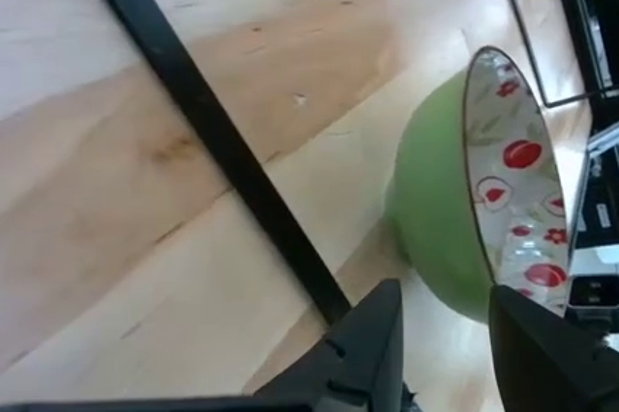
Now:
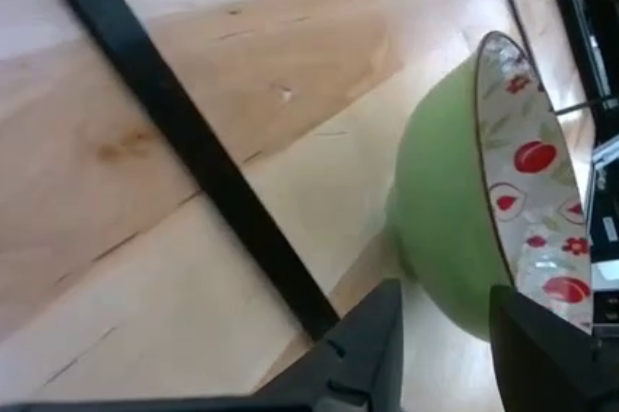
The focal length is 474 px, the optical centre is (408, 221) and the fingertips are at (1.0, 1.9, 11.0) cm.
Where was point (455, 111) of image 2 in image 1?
[447, 114]
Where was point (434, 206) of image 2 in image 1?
[427, 199]
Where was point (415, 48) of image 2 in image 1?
[417, 50]
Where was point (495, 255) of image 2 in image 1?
[476, 245]
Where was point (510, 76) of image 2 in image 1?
[501, 81]
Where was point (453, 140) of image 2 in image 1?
[445, 141]
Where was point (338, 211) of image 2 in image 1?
[344, 202]
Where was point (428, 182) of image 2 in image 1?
[422, 178]
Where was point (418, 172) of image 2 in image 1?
[414, 168]
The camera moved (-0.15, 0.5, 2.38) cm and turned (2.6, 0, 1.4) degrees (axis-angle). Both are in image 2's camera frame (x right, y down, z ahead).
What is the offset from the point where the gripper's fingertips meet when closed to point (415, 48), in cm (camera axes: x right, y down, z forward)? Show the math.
In image 1: (417, 50)
Lens distortion: small
With the camera's turn undone = (417, 50) rotated by (-2.6, 0, -1.4) degrees = (413, 74)
Parallax in y = 74 − 48 = 26 px
Pixels from centre = 74 − 221 = -147 px
Depth = (focal length × move down − pixels from centre × move ahead) ÷ parallax = (474 × 0.5 − (-147) × 2.38) ÷ 26 = (237 − (-349.86)) ÷ 26 = 586.86 ÷ 26 = 22.6 cm
Right of the camera = (x − centre x) × depth ÷ focal length = (415 − 408) × 22.6 ÷ 474 = 0.3 cm
Down from the camera = (y − centre y) × depth ÷ focal length = (48 − 221) × 22.6 ÷ 474 = -8.2 cm
Offset = (right, down, depth) − fingertips = (0.3, -8.2, 22.6) − (1.0, 1.9, 11.0) = (-0.7, -10.1, 11.6) cm
Between the fingers? no
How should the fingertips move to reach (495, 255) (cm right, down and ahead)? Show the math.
In image 1: (476, 245)
Lens distortion: small
With the camera's turn undone = (476, 245) rotated by (-2.6, 0, -1.4) degrees = (477, 265)
Parallax in x = 477 − 495 = -18 px
Pixels from centre = 477 − 408 = 69 px
Depth = (focal length × move right − pixels from centre × move ahead) ÷ parallax = (474 × (-0.15) − 69 × 2.38) ÷ (-18) = (-71.1 − 164.22) ÷ (-18) = -235.32 ÷ (-18) = 13.1 cm
Right of the camera = (x − centre x) × depth ÷ focal length = (495 − 408) × 13.1 ÷ 474 = 2.4 cm
Down from the camera = (y − centre y) × depth ÷ focal length = (255 − 221) × 13.1 ÷ 474 = 0.9 cm
Offset = (right, down, depth) − fingertips = (2.4, 0.9, 13.1) − (1.0, 1.9, 11.0) = (1.4, -1.0, 2.1) cm
Between the fingers? no
